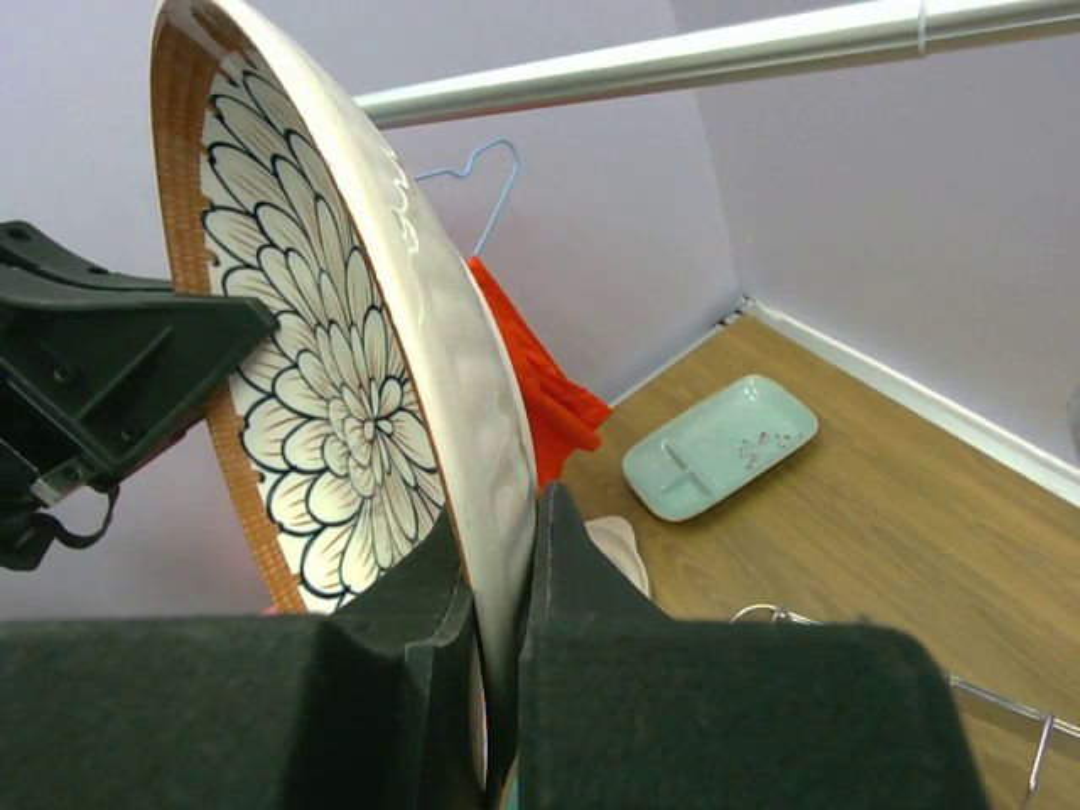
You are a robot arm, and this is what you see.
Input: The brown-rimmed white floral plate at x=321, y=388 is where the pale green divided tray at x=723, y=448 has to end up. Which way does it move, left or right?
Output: Left.
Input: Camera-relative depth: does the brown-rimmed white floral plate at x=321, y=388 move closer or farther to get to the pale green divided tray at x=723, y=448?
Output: Farther.
